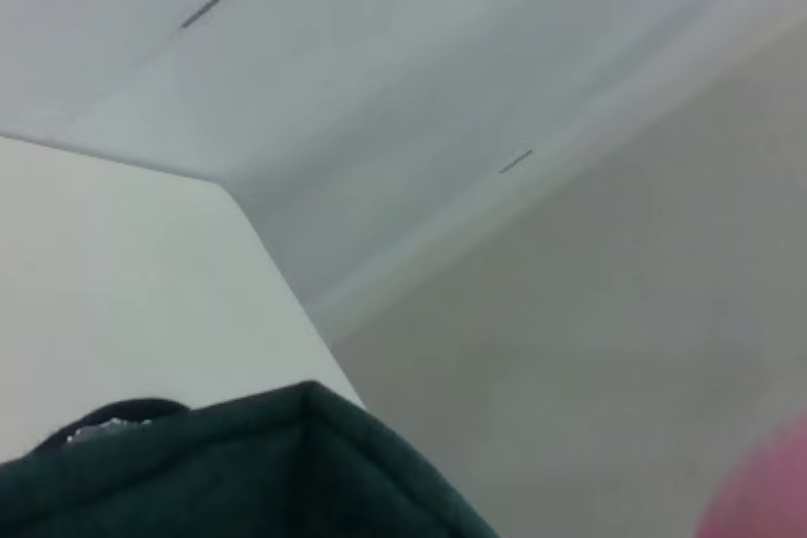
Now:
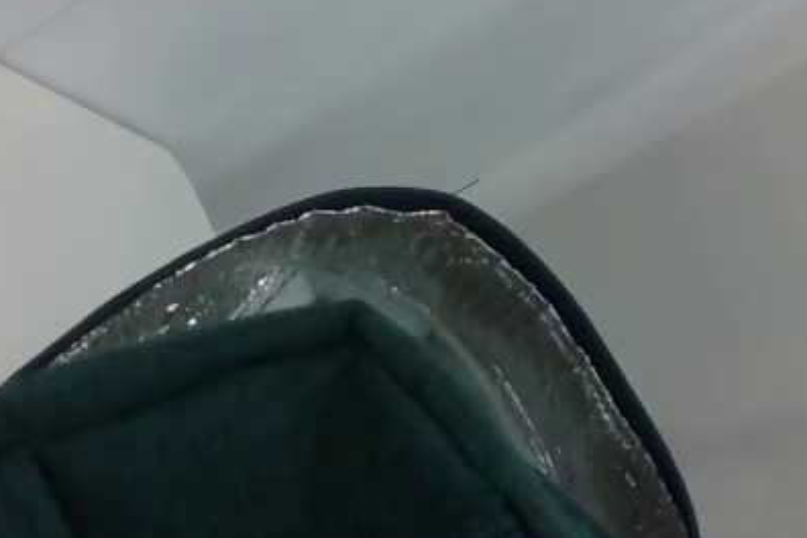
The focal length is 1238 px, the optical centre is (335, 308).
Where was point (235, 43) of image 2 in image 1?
[265, 88]
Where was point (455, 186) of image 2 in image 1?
[509, 161]
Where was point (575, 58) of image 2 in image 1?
[608, 33]
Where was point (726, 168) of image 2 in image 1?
[786, 103]
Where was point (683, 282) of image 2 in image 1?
[752, 221]
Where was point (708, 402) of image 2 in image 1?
[788, 337]
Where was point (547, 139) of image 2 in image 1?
[595, 105]
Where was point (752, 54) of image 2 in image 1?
out of view
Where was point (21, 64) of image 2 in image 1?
[71, 143]
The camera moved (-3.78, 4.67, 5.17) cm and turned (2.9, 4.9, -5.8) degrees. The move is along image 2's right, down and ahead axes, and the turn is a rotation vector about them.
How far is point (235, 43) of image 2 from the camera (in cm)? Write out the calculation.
Same point in image 1: (265, 88)
Lens distortion: small
Corrected for the turn = (265, 88) rotated by (-2.9, -4.9, 5.8) degrees = (179, 139)
Disparity in y = 139 - 43 = 96 px
Pixels from centre = 139 - 308 = -169 px
Depth = (focal length * move down - pixels from centre * move ahead) / disparity = (1238 * 4.67 - (-169) * 5.17) / 96 = (5781.46 - (-873.73)) / 96 = 6655.19 / 96 = 69.3 cm
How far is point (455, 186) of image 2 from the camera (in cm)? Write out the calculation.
Same point in image 1: (509, 161)
Lens distortion: small
Corrected for the turn = (509, 161) rotated by (-2.9, -4.9, 5.8) degrees = (412, 238)
Disparity in y = 238 - 186 = 52 px
Pixels from centre = 238 - 308 = -70 px
Depth = (focal length * move down - pixels from centre * move ahead) / disparity = (1238 * 4.67 - (-70) * 5.17) / 52 = (5781.46 - (-361.9)) / 52 = 6143.36 / 52 = 118.1 cm
